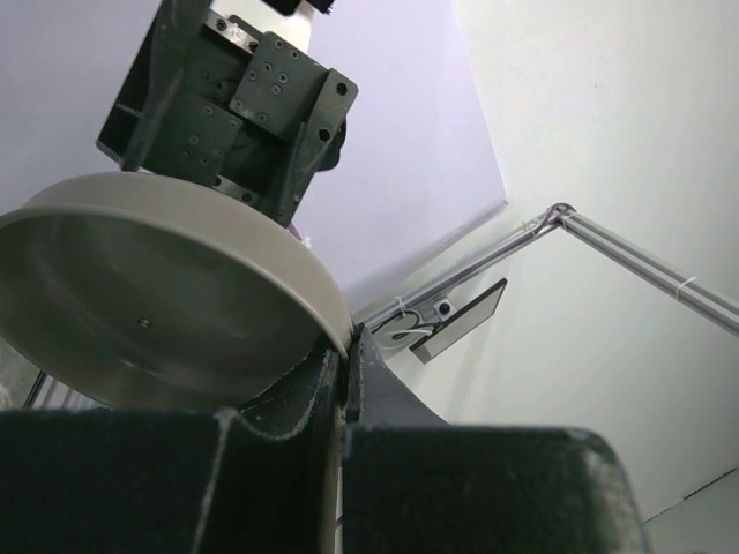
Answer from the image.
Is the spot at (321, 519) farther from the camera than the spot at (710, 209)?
No.
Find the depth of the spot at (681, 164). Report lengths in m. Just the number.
1.070
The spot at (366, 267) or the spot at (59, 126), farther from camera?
spot at (366, 267)
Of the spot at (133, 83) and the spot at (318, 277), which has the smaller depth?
spot at (318, 277)
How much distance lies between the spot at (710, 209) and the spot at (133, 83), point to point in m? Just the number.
1.384
